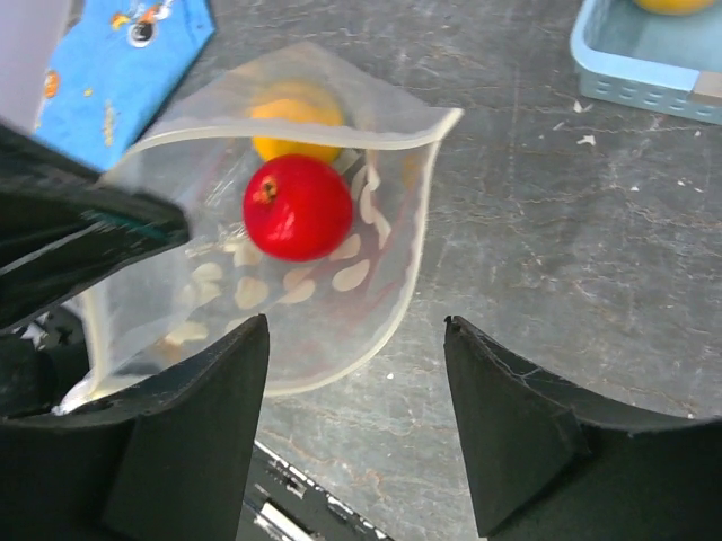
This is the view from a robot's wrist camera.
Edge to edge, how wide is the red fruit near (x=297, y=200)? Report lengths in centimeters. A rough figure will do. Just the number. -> 8
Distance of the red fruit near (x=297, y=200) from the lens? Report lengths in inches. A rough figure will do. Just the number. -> 12
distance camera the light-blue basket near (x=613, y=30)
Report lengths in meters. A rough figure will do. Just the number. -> 0.30
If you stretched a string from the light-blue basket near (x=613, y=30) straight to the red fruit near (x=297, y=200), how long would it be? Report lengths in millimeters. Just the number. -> 247
